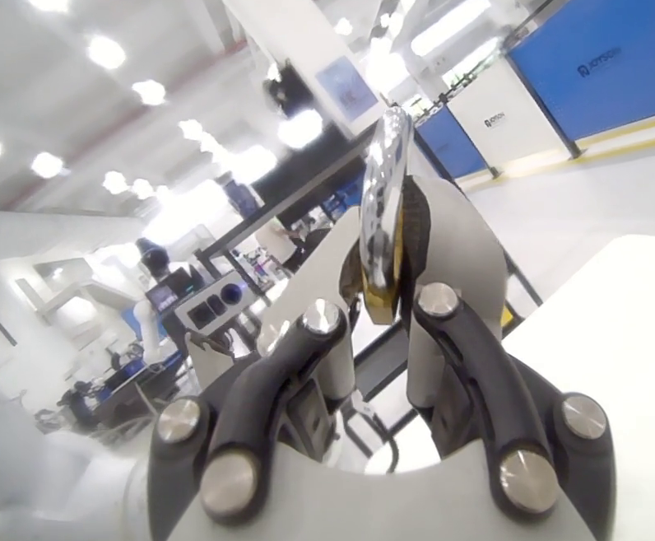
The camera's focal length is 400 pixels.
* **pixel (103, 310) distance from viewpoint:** 6204 millimeters
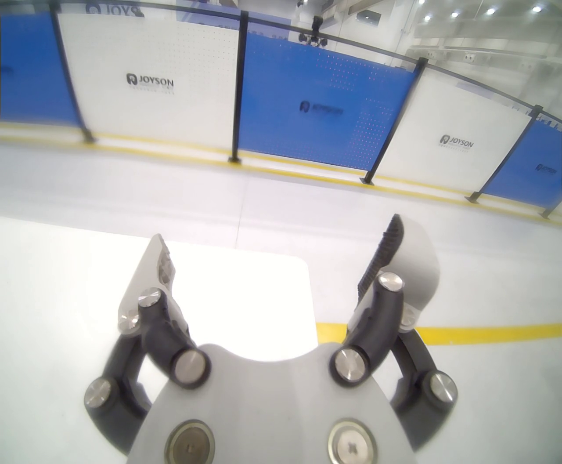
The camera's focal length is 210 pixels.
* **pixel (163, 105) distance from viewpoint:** 1818 millimeters
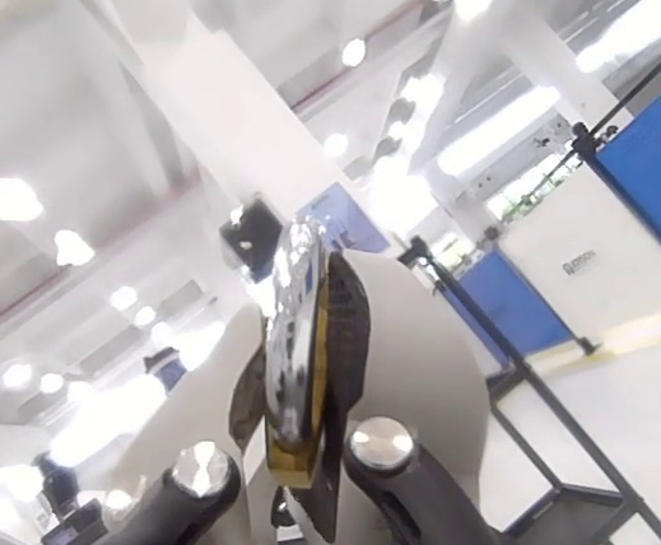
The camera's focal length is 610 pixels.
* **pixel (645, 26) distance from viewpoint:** 6069 millimeters
